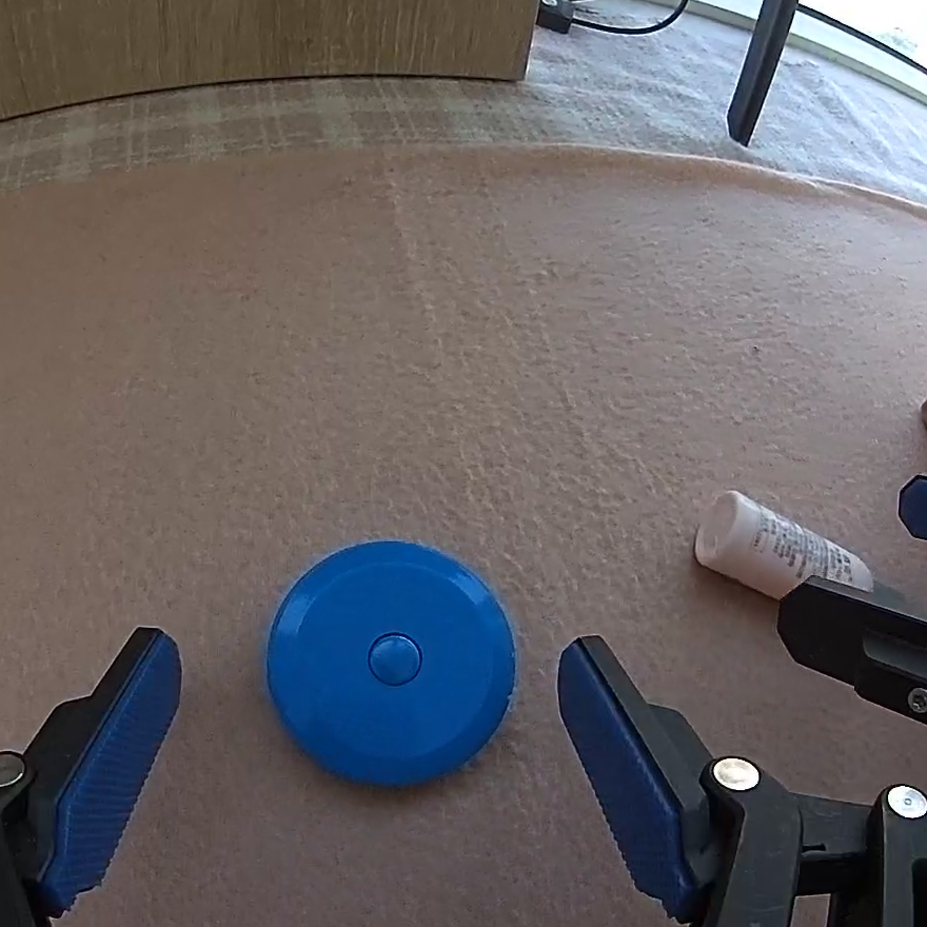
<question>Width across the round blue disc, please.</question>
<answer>4.9 centimeters</answer>
